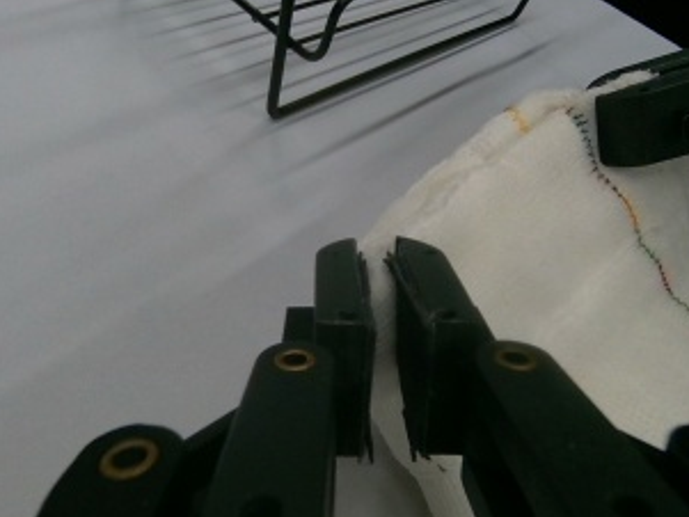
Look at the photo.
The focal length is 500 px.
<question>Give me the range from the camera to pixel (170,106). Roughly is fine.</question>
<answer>7 inches</answer>
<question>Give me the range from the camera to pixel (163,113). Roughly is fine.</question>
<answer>7 inches</answer>
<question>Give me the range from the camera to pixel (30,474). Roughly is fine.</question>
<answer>4 inches</answer>
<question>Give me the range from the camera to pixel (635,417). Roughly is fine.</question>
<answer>6 inches</answer>
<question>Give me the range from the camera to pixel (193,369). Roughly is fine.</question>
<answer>5 inches</answer>
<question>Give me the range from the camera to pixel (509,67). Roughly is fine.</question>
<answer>11 inches</answer>
